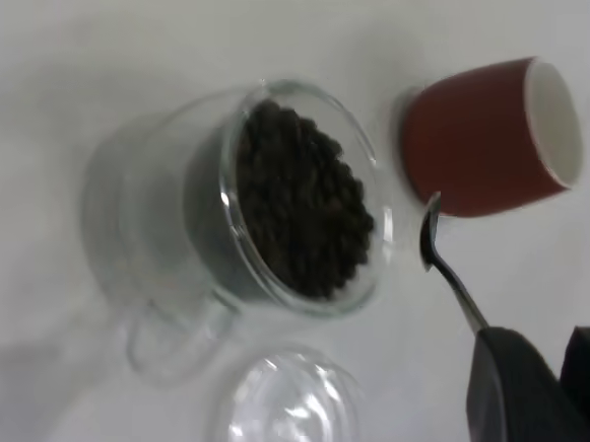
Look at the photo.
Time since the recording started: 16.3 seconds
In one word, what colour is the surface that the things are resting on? White
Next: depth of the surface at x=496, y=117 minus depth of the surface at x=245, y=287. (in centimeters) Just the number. 12.9
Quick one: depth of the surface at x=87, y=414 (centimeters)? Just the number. 23.6
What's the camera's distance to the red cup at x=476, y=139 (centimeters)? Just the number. 35.8
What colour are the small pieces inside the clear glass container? They are very dark brown, almost black.
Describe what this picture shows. A gripper holds a small spoon near a clear glass mug filled with dark beans, with a red cup and a clear round dish nearby on a pale surface.
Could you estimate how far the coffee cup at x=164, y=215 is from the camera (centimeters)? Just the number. 27.2
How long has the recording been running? 16.3 seconds
